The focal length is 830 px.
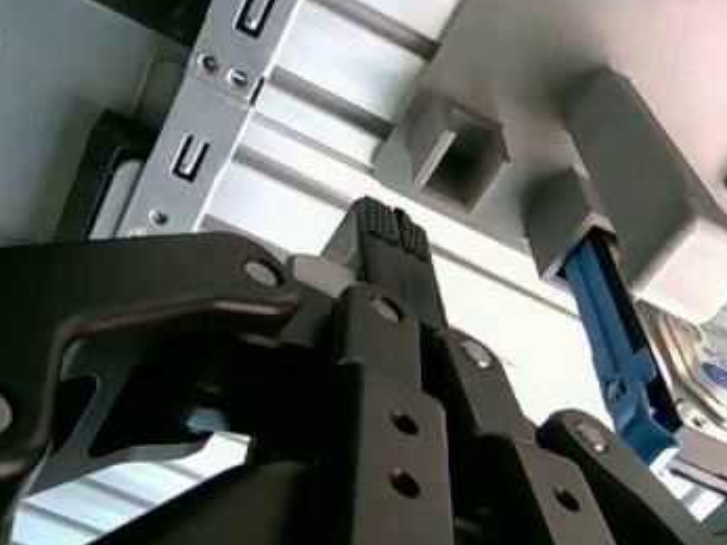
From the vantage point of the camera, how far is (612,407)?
0.274 m

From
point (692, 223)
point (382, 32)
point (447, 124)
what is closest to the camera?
point (692, 223)

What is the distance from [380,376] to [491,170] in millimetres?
243

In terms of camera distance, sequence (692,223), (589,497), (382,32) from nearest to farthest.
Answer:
(589,497), (692,223), (382,32)

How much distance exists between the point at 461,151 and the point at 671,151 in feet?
0.336

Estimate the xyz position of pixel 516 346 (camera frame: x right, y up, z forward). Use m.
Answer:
(0.078, -0.039, 0.429)

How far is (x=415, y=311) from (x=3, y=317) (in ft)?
0.227

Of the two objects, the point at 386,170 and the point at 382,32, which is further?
the point at 386,170

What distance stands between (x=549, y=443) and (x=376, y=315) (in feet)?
0.102

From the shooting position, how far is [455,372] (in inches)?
4.75

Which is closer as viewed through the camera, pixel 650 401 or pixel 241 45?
pixel 241 45

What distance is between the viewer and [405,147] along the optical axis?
0.370 m

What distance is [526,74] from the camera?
1.153ft

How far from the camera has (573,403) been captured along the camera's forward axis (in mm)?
448

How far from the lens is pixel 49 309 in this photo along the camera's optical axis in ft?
0.286

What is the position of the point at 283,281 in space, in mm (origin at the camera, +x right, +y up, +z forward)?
(-11, -1, 117)

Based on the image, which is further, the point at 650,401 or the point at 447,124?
the point at 447,124

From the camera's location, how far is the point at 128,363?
0.318 ft

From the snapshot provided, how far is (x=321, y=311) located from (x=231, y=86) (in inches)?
2.98

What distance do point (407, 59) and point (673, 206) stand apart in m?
0.151

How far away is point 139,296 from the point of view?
0.318ft

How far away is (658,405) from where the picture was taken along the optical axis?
0.861 feet

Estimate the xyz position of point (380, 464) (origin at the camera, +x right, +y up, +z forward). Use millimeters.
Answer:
(2, -20, 85)
